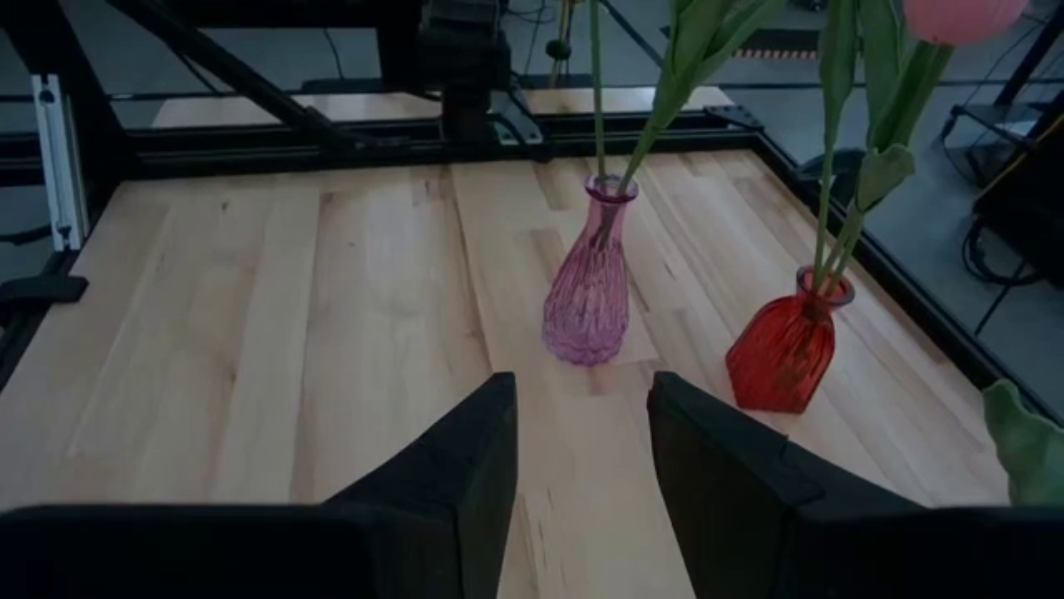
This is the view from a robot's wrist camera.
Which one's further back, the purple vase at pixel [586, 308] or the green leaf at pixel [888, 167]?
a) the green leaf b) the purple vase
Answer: b
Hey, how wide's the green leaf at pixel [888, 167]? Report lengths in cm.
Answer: 1.8 centimetres.
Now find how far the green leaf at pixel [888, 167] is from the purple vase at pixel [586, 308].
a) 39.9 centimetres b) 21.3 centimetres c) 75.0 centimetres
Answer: b
